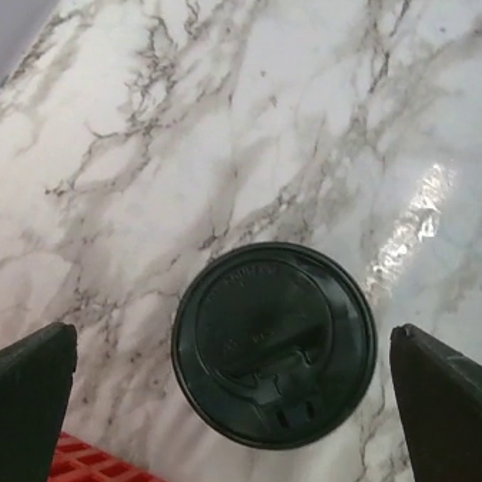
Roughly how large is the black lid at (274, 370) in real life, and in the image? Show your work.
Real size ~ 8.7 cm
Endpoints: (274, 243), (274, 448)
Size in pixels = 448 - 243 = 205 px
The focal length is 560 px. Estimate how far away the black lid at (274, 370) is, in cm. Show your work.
Depth = focal length * real size / size in pixels = 560 * 8.7 / 205 = 23.8 cm
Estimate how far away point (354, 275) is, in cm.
35.0
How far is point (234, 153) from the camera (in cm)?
37.5
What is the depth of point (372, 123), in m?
0.362
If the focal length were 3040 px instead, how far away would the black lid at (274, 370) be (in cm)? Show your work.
Depth = focal length * real size / size in pixels = 3040 * 8.7 / 205 = 129.0 cm
